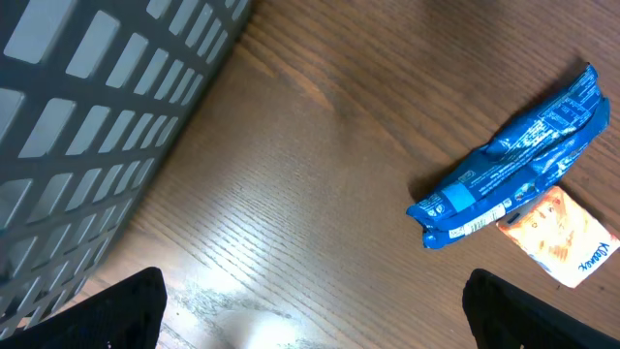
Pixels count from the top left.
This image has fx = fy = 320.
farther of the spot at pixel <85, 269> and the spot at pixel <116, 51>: The spot at pixel <85, 269>.
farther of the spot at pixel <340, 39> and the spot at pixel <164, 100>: The spot at pixel <340, 39>.
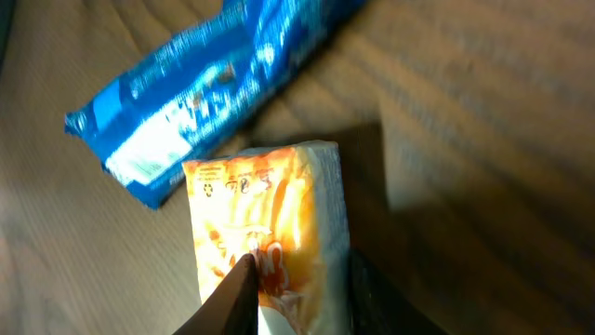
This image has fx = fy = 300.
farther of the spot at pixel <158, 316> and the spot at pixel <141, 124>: The spot at pixel <158, 316>.
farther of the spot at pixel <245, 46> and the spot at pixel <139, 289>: The spot at pixel <139, 289>.
